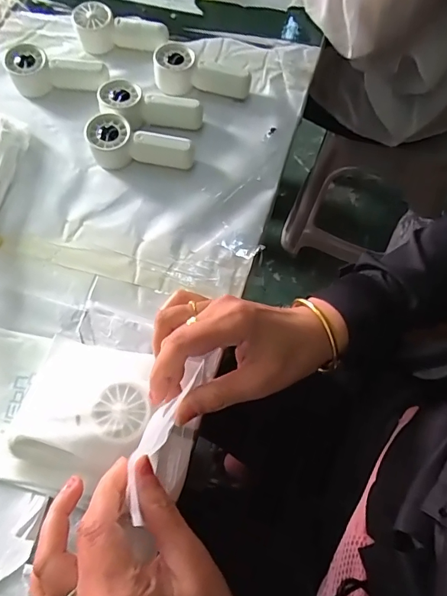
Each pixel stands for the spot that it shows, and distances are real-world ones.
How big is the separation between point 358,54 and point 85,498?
0.570 m

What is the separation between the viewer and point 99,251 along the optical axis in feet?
1.328

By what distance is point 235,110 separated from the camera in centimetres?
48.2

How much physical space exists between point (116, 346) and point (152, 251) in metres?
0.101

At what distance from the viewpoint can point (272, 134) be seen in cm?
45.9

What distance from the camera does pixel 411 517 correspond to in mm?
267

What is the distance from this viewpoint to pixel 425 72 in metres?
0.605

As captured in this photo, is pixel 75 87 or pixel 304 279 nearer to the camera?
pixel 75 87

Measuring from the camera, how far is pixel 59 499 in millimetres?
273

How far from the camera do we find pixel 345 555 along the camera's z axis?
1.085 feet

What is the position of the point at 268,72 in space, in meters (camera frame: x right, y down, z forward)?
(0.055, -0.276, 0.512)

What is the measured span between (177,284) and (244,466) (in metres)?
0.205

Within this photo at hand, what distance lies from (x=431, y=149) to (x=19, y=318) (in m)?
0.775

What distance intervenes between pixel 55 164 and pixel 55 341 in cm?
20.5

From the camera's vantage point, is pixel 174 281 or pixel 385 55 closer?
pixel 174 281

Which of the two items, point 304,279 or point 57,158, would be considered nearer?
point 57,158

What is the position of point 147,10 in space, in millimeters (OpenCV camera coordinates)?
(-102, -385, 562)

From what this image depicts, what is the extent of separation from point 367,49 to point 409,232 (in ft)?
1.563

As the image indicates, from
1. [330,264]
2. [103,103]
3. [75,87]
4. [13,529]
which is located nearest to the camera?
[13,529]

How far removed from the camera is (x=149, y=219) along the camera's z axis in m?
0.420

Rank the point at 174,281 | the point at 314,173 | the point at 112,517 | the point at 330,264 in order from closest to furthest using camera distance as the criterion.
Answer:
1. the point at 112,517
2. the point at 174,281
3. the point at 314,173
4. the point at 330,264

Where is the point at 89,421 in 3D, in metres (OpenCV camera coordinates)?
(-0.100, 0.092, 0.308)

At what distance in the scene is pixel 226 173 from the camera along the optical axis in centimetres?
44.4
